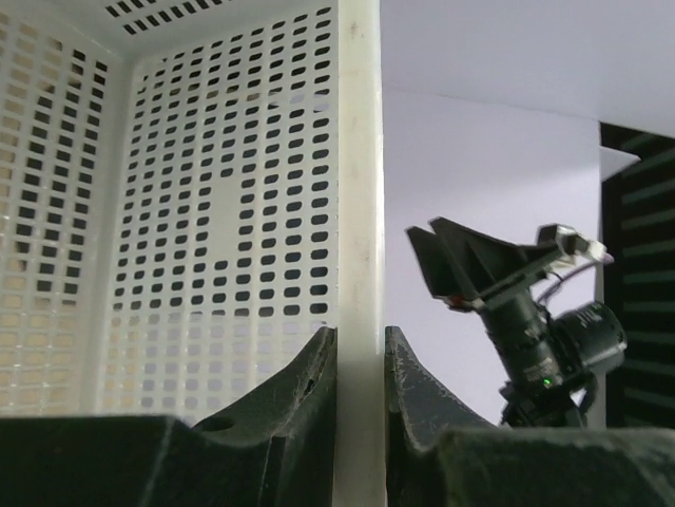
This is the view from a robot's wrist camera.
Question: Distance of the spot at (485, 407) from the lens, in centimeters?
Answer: About 83 cm.

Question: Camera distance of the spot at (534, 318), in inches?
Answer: About 17 in.

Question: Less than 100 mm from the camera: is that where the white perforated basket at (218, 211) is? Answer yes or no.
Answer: No.

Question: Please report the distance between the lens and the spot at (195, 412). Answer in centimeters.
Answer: About 21 cm.

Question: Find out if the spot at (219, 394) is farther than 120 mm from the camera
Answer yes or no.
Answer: Yes.

